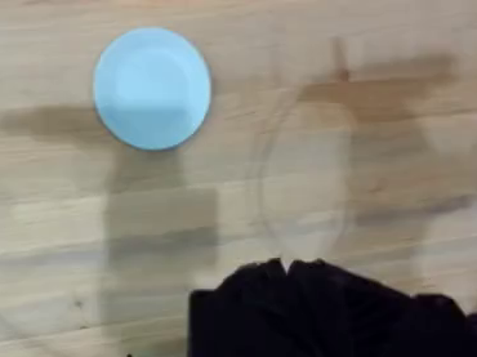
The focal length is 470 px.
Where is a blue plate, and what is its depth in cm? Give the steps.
Position in the image: (151, 88)
Edges: (152, 27), (152, 150)
Size in the image = 150 − 27 = 123 px
Actual size ≈ 11.6 cm
Distance from the camera = focal length × actual size ÷ size in the image = 470 × 11.6 ÷ 123 = 44.3 cm
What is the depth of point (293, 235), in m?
0.52
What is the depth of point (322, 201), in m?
0.52
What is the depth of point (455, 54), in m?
0.52
